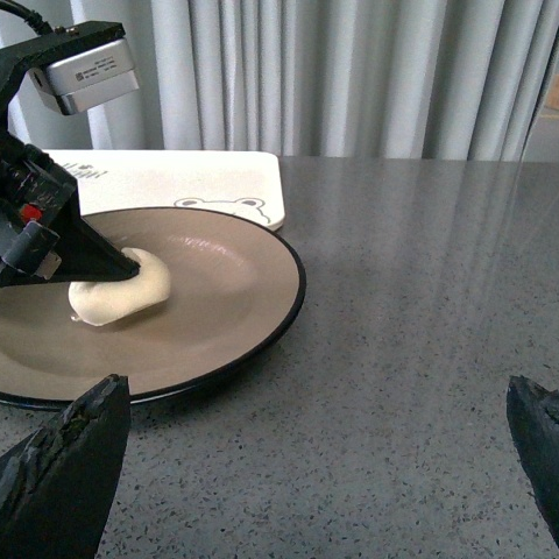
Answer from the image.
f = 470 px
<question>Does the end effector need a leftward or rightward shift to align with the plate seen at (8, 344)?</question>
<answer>Hmm, left.</answer>
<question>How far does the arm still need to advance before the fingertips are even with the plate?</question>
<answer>Roughly 13.1 cm.</answer>
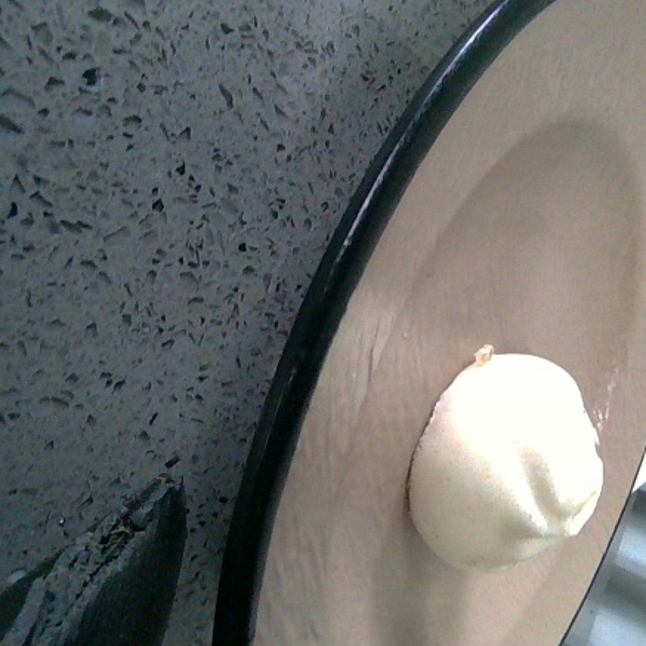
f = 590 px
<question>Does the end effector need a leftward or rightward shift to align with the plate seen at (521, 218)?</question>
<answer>Hmm, right.</answer>
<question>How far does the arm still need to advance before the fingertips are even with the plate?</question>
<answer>Roughly 8.0 cm.</answer>
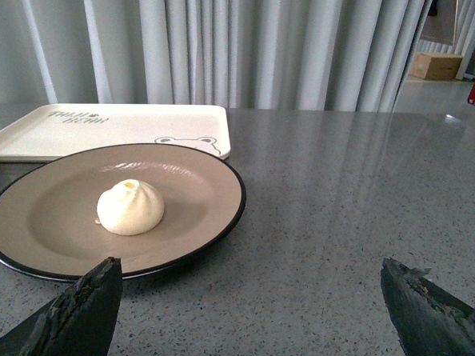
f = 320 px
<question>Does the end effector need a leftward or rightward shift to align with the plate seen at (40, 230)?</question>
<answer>Hmm, left.</answer>
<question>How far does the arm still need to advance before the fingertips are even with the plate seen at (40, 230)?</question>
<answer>Roughly 14.1 cm.</answer>
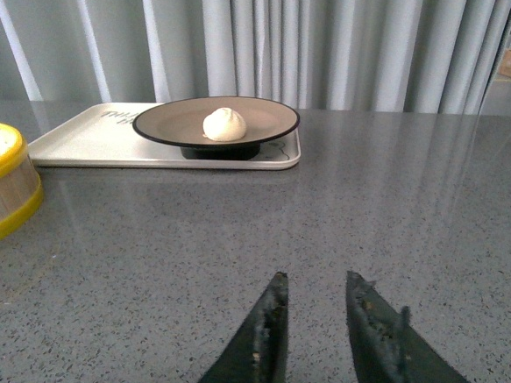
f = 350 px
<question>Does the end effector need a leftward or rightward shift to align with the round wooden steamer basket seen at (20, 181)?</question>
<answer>Hmm, left.</answer>
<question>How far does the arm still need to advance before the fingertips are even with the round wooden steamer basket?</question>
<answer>Roughly 23.4 cm.</answer>
